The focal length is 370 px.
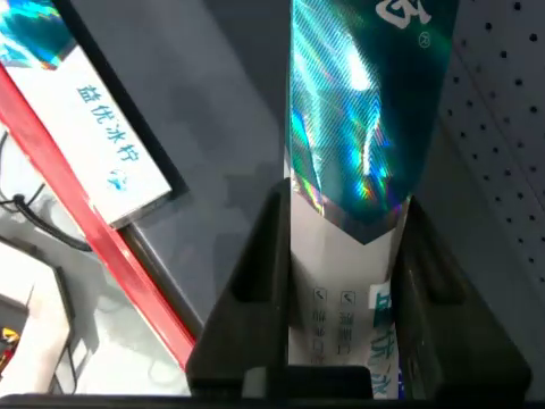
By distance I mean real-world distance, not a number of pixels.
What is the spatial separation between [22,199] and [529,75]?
43.53 inches

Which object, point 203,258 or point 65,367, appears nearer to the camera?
point 203,258

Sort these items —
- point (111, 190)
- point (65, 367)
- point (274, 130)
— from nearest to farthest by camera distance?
point (111, 190) → point (274, 130) → point (65, 367)

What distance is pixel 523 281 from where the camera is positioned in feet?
1.17

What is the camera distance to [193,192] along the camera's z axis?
260mm

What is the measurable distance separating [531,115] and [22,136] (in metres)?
0.38

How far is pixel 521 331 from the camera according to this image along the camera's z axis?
35.4cm

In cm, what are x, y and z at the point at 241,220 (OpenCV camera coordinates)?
(-2.2, 1.2, 26.8)

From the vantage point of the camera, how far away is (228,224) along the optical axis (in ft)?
0.87

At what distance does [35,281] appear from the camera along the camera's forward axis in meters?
0.83

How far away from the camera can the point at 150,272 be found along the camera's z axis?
0.823 ft

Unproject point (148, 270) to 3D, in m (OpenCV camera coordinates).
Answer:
(-0.081, 0.044, 0.251)

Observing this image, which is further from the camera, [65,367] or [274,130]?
[65,367]

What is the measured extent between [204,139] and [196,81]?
43 millimetres

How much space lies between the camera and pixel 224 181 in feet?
0.88

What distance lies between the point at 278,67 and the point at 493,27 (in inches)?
6.56

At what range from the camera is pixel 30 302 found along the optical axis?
822mm
